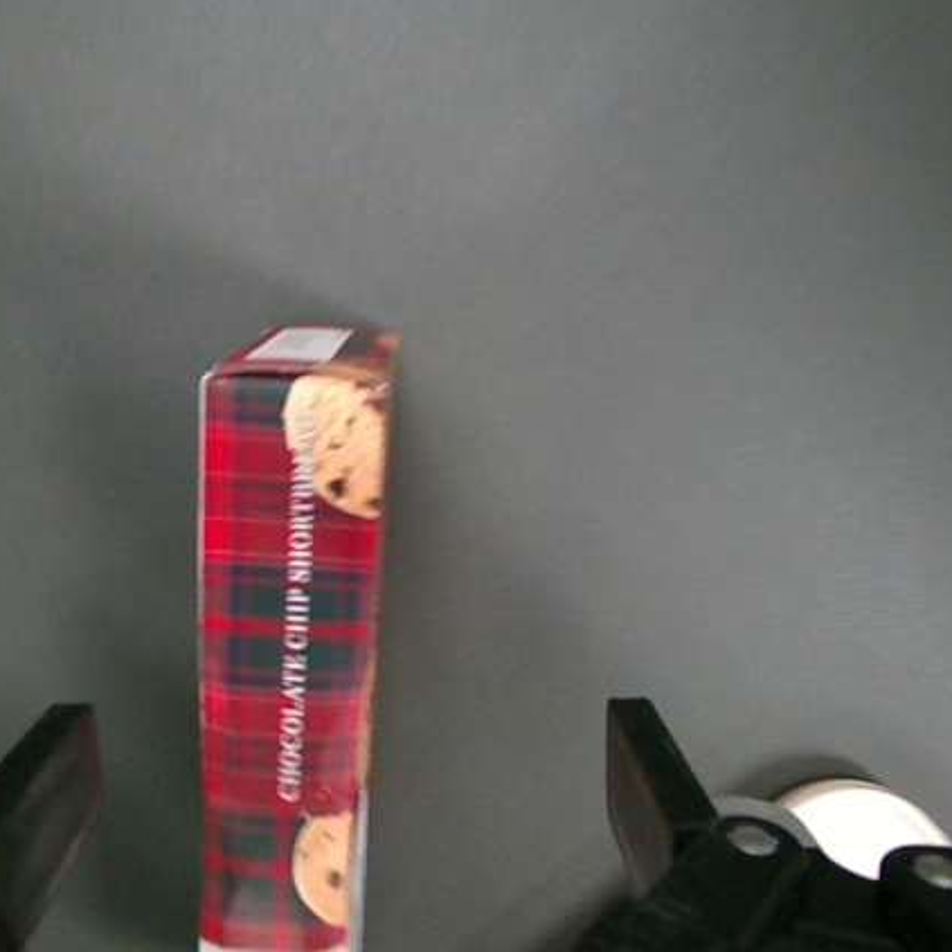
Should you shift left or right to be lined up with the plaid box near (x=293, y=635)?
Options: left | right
left

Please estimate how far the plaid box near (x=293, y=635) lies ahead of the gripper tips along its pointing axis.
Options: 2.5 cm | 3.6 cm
3.6 cm

